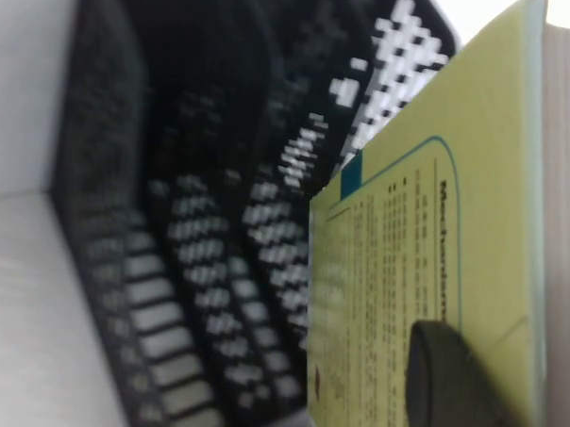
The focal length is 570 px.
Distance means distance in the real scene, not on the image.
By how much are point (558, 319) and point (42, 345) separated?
476mm

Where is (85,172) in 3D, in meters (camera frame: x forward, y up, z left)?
(0.441, 0.032, 0.154)

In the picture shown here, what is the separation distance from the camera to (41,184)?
55.4 cm

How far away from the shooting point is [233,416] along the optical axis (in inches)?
19.53

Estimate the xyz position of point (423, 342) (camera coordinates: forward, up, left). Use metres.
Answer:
(0.101, -0.023, -0.024)

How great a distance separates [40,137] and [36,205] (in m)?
0.091

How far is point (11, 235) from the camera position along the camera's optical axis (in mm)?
526

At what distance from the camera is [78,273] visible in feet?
1.713

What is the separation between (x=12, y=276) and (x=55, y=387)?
0.107 metres

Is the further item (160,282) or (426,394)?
(160,282)

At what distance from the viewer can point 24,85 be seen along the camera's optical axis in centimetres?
42.6

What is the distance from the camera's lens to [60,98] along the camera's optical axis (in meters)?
0.455

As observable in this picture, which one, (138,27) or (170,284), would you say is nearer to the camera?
(138,27)

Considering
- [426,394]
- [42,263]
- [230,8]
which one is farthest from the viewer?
[42,263]

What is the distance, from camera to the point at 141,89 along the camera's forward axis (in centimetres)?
32.8

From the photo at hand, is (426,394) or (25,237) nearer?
(426,394)

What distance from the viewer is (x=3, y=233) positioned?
523mm

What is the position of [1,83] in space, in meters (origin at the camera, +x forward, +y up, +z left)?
(0.414, 0.094, 0.205)

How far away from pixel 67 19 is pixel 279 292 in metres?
0.311

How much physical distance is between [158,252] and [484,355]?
0.462 m

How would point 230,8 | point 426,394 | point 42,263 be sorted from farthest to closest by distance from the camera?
1. point 42,263
2. point 230,8
3. point 426,394

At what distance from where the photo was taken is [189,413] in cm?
48.2

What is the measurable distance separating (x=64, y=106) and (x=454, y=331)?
418 mm
